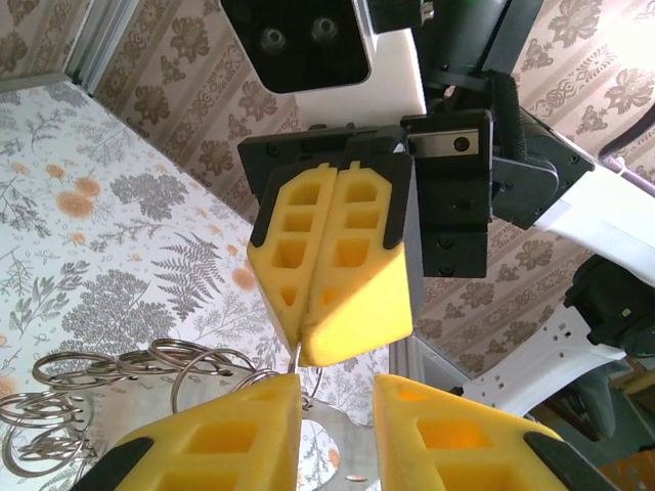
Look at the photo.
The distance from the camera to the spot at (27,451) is twenty-nine centimetres.
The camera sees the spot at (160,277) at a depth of fifty centimetres.
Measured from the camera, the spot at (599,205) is twenty-eight centimetres away.
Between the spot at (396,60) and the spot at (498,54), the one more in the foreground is the spot at (396,60).
